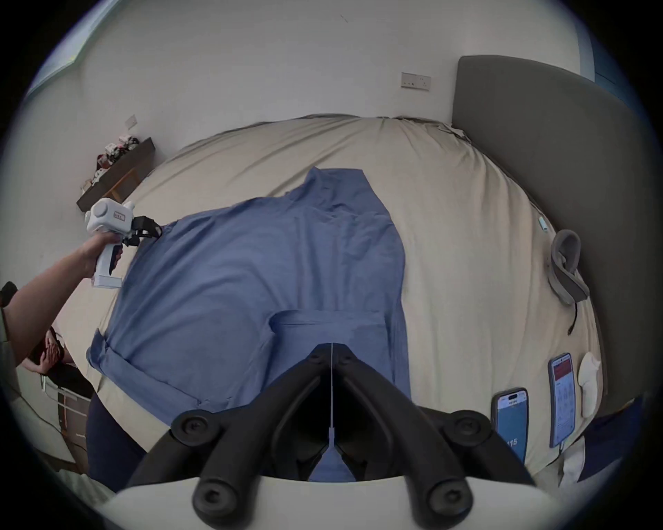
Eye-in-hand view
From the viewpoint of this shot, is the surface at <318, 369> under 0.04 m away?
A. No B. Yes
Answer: A
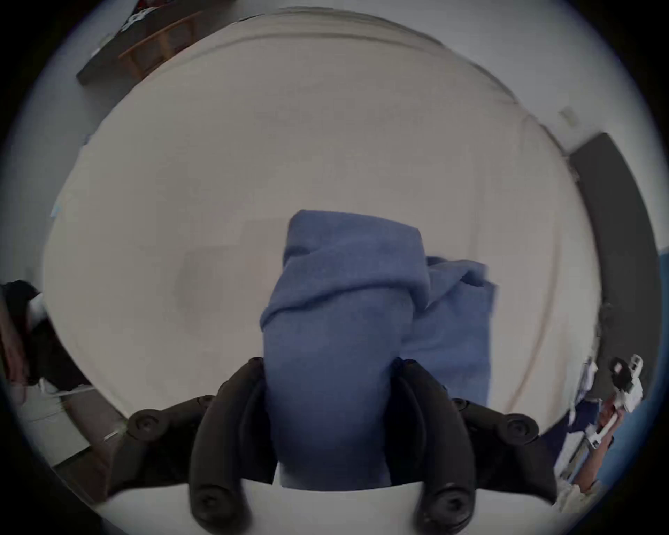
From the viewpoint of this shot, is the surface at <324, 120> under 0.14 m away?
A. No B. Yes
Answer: A
